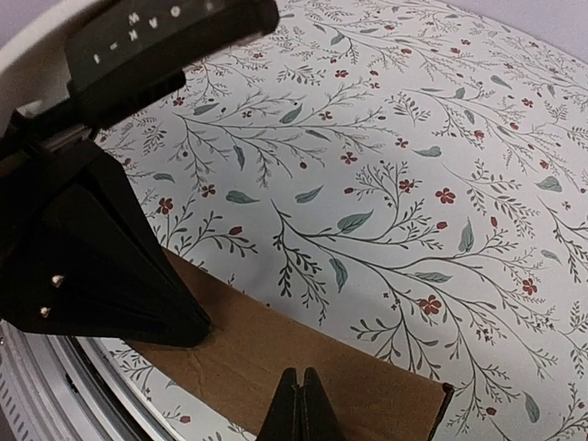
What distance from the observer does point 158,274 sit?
102 mm

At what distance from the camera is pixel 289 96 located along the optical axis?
13.23 inches

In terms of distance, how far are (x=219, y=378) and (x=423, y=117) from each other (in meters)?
0.30

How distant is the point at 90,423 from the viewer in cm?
18.5

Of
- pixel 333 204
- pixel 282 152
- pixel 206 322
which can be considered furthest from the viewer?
pixel 282 152

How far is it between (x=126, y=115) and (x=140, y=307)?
0.219 feet

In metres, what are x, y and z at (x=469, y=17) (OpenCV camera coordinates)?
(0.301, -0.345, 0.404)

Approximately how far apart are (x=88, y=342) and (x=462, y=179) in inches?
14.63

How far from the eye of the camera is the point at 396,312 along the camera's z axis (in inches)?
8.13

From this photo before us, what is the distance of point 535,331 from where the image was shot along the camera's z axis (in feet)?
0.58

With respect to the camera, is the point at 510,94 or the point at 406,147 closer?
the point at 406,147

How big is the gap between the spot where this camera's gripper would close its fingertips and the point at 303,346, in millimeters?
27

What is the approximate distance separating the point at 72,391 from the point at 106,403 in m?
0.04

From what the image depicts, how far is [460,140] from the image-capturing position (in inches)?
10.77

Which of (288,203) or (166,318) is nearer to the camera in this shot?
(166,318)

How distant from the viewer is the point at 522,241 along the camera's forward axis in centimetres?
21.4

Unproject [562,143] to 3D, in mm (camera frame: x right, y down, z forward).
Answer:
(300, -84, 255)

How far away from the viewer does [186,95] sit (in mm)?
372

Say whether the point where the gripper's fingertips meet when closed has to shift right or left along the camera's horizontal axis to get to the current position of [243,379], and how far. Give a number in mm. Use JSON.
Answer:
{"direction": "left", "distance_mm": 22}

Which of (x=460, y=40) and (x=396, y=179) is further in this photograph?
(x=460, y=40)

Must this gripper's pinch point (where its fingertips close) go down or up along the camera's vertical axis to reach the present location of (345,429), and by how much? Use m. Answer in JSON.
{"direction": "down", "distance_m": 0.028}

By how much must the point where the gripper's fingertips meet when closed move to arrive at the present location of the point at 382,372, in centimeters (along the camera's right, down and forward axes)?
(3.3, 0.8, 1.6)

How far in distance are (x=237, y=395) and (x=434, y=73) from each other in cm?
38.4

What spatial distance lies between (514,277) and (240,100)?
332mm

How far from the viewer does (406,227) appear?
0.781 feet

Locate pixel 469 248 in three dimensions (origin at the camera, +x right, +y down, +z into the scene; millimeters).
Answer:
(137, 24, 220)

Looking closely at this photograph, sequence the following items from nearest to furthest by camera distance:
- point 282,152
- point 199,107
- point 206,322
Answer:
1. point 206,322
2. point 282,152
3. point 199,107
